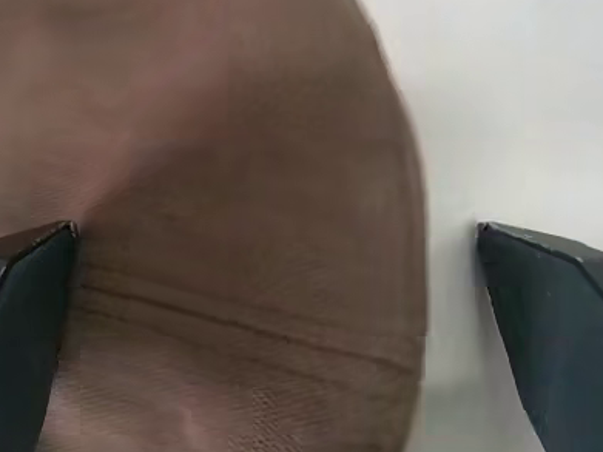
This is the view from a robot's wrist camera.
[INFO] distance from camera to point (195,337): 9 cm
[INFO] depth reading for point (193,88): 10 cm
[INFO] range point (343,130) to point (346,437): 5 cm
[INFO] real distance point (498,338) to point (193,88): 6 cm
